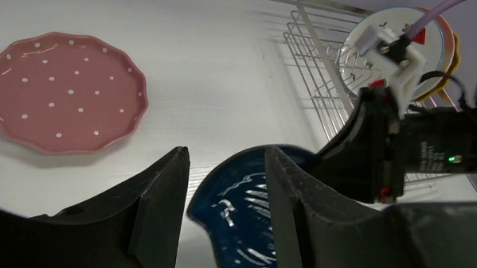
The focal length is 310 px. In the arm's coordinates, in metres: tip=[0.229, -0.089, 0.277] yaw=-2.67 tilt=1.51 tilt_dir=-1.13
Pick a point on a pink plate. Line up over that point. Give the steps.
Pink plate: pixel (61, 93)
Spot straight below the gripper: (139, 257)
Error right in the image: about -0.134 m
Error up in the image: about 0.188 m
Image right, in the arm's axes = (cos(yaw), sin(yaw)) = (cos(-2.67), sin(-2.67)) = (-0.891, -0.454)
Image up, in the arm's axes = (-sin(yaw), cos(yaw)) = (0.454, -0.891)
Move = error right * image right + error up * image up = -0.134 * (-0.891, -0.454) + 0.188 * (0.454, -0.891) = (0.205, -0.107) m
New position = tip + move = (0.229, -0.089) + (0.205, -0.107) = (0.434, -0.196) m
Distance to move = sqrt(0.205^2 + (-0.107)^2) = 0.231 m
Lined up before moving (within 0.02 m)? 0.231 >= 0.02, so no
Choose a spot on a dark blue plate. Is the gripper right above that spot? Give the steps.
Dark blue plate: pixel (229, 204)
Spot straight below the gripper: (139, 257)
Error right in the image: about 0.056 m
Error up in the image: about 0.025 m
Image right, in the arm's axes = (cos(yaw), sin(yaw)) = (cos(-2.67), sin(-2.67)) = (-0.891, -0.454)
Image up, in the arm's axes = (-sin(yaw), cos(yaw)) = (0.454, -0.891)
Move = error right * image right + error up * image up = 0.056 * (-0.891, -0.454) + 0.025 * (0.454, -0.891) = (-0.039, -0.048) m
New position = tip + move = (0.229, -0.089) + (-0.039, -0.048) = (0.190, -0.137) m
Distance to move = sqrt((-0.039)^2 + (-0.048)^2) = 0.062 m
Lined up (within 0.02 m)? 0.062 >= 0.02, so no
